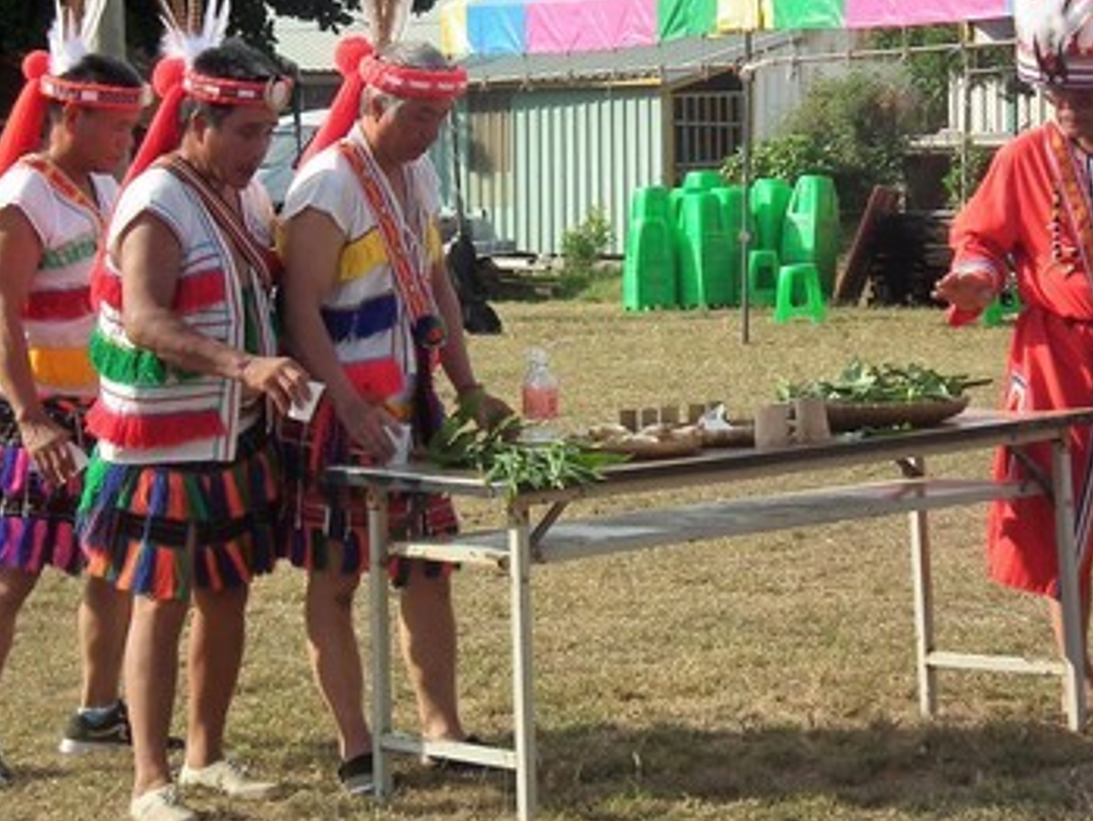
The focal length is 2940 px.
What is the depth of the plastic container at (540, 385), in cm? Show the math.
Endpoints: (538, 347), (538, 423)
Physical size ~ 18.2 cm
Size in the image = 423 - 347 = 76 px
Distance = focal length * physical size / size in the image = 2940 * 18.2 / 76 = 704.1 cm
